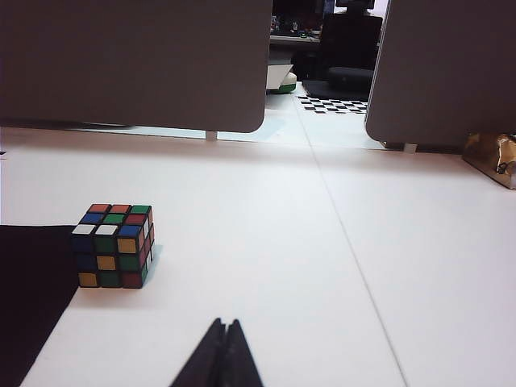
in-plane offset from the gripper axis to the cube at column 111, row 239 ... 126 mm left, 120 mm down
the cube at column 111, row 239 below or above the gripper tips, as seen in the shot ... above
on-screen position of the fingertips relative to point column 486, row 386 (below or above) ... above
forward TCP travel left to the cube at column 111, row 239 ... 186 mm
